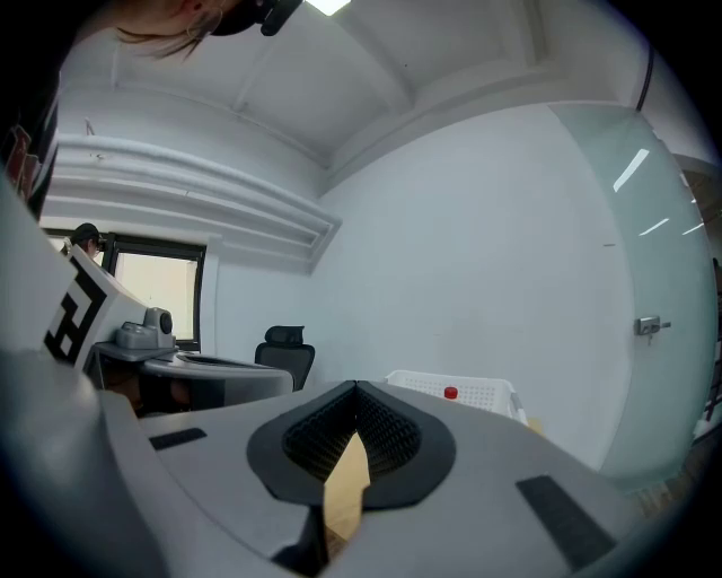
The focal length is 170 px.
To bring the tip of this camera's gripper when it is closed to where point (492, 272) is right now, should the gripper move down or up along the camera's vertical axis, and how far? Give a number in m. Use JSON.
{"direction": "up", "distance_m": 0.174}

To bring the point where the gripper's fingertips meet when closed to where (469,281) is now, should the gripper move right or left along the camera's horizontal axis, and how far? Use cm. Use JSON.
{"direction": "right", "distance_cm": 61.8}

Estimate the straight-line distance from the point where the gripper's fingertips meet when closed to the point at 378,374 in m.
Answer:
1.219

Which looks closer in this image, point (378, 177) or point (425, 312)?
point (425, 312)

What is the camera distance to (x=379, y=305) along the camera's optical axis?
1223 millimetres

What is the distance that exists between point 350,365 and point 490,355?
1.026 m

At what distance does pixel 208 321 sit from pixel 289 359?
27.58 inches

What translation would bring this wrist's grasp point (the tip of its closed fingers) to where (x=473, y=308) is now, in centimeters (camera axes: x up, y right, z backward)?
(-2.1, 62.9, -72.9)

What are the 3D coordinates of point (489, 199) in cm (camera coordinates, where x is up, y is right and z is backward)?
(55.5, 74.5, -77.1)

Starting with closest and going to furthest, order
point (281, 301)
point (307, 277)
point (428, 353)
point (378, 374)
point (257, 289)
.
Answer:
point (428, 353) < point (378, 374) < point (257, 289) < point (281, 301) < point (307, 277)

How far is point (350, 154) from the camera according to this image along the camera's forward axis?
168.0 cm

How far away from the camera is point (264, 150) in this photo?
1.348 metres

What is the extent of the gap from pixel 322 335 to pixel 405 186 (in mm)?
1474

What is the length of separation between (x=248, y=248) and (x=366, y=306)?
1.149 m

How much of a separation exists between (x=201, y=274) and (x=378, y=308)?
4.818 feet

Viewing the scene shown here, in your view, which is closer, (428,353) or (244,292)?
(428,353)

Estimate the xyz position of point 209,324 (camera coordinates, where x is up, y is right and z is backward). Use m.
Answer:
(-0.222, -1.139, -1.035)

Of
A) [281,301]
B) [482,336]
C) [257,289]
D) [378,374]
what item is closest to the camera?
[482,336]

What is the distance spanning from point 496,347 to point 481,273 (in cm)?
40.3

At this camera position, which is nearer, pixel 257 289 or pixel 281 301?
pixel 257 289

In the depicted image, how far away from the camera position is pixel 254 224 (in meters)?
1.356

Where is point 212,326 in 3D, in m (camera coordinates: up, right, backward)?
(-0.241, -1.121, -1.052)

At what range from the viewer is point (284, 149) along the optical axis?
1521 mm

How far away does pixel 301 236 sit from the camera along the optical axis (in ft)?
5.620

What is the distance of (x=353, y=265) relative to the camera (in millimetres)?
1401

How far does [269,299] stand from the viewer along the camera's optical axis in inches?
57.02

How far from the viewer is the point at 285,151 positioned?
1.531 meters
